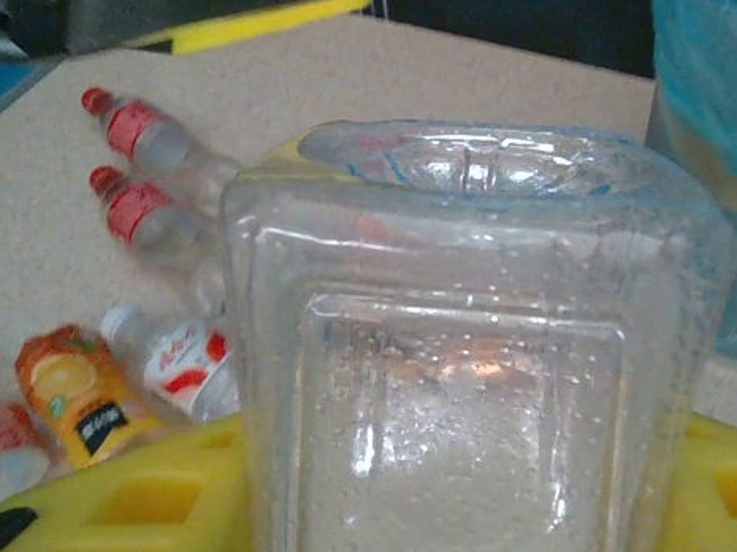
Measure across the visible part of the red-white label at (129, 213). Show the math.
Actual size ~ 5.5 cm
Edge pixels: (110, 231), (158, 187)
Size in pixels = sqrt((158 - 110)**2 + (231 - 187)**2) = 65 px
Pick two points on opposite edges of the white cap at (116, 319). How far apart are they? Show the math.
Actual size ~ 3.2 cm
Edge pixels: (100, 334), (134, 305)
Size in pixels = sqrt((134 - 100)**2 + (334 - 305)**2) = 45 px
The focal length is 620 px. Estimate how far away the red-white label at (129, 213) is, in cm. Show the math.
Distance from the camera = focal length * actual size / size in pixels = 620 * 5.5 / 65 = 52.5 cm
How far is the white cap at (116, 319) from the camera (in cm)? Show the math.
Distance from the camera = focal length * actual size / size in pixels = 620 * 3.2 / 45 = 44.1 cm
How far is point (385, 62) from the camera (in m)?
0.713
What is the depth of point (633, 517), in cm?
6.5
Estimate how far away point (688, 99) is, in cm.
32.6
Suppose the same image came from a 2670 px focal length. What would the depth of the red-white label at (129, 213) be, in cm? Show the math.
Distance from the camera = focal length * actual size / size in pixels = 2670 * 5.5 / 65 = 225.9 cm
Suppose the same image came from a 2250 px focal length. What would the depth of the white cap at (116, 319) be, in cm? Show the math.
Distance from the camera = focal length * actual size / size in pixels = 2250 * 3.2 / 45 = 160.0 cm
